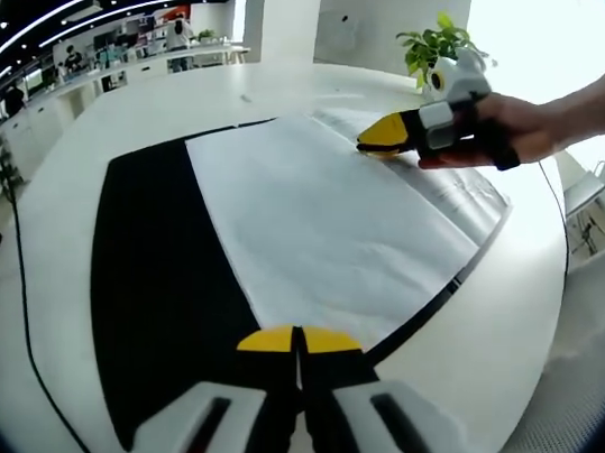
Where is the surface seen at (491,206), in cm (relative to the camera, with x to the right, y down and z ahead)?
(23.0, -2.1, 22.0)

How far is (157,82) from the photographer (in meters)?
0.566

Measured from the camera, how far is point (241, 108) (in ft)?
1.183

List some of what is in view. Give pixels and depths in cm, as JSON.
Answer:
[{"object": "black cover", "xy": [149, 274], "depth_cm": 13.4}]

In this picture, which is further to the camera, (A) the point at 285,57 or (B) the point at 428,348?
(A) the point at 285,57

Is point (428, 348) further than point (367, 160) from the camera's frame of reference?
No

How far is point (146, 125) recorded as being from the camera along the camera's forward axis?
0.306 m

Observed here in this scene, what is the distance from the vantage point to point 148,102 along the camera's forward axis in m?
0.400

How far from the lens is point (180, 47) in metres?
2.825

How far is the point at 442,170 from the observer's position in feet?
0.855

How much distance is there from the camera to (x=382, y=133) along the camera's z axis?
214 millimetres

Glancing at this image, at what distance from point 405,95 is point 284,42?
2334 millimetres

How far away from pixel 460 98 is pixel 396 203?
13.8 cm

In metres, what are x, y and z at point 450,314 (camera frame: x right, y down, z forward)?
(0.106, 0.064, 0.137)

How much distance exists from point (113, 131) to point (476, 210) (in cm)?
55.2

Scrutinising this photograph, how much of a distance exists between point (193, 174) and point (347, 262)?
0.555 feet

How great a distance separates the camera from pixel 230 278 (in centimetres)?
14.3
